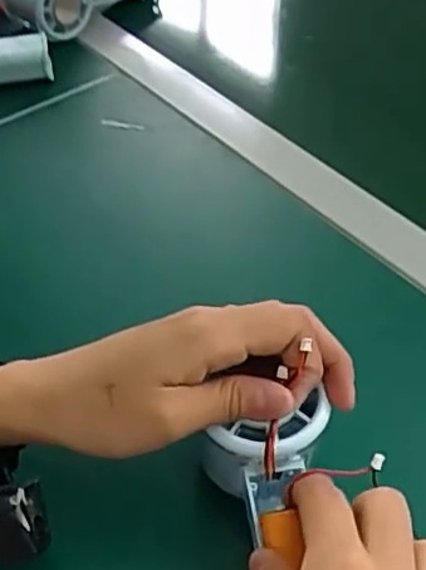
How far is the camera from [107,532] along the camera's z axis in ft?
1.103

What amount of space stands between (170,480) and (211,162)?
0.837 feet

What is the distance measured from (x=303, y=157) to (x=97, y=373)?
29.1cm

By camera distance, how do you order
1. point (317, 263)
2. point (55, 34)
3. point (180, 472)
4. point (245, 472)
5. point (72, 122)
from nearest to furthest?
point (245, 472), point (180, 472), point (317, 263), point (72, 122), point (55, 34)

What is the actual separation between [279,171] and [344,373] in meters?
0.258

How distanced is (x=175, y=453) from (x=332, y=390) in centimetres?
9.3

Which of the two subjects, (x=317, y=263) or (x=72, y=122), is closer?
(x=317, y=263)

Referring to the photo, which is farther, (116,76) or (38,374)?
(116,76)

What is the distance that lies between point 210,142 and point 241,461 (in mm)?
292

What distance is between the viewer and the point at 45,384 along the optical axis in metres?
0.280

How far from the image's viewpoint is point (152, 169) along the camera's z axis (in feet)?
1.785

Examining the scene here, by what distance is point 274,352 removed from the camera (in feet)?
0.949

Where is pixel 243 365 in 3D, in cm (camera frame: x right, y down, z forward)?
(1.2, 3.2, 29.1)

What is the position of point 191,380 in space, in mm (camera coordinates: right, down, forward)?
(-8, 37, 280)

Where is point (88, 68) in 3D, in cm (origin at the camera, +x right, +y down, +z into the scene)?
(-10.2, -17.7, 60.9)

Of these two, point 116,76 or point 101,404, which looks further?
point 116,76

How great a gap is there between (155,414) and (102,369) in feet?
0.087

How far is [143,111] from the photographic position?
556 millimetres

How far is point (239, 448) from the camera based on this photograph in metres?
0.295

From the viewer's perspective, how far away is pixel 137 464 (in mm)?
357

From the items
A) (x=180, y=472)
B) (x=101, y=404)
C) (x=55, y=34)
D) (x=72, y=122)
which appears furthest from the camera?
(x=55, y=34)

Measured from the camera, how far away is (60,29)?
61.8 centimetres

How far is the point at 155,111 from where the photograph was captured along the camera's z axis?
558 millimetres
